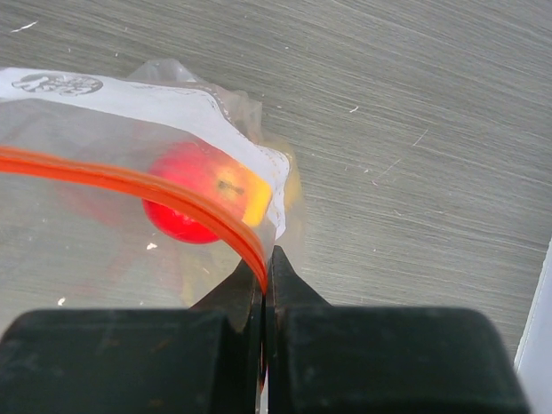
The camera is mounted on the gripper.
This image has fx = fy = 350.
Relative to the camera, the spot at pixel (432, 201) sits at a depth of 17.3 in.
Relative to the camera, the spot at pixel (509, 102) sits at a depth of 17.7 in.
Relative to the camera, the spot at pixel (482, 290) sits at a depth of 18.5 in.
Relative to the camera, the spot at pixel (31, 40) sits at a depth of 12.8 in.
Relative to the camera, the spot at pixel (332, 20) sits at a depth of 15.3 in.
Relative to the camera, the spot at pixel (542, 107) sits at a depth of 18.2 in.
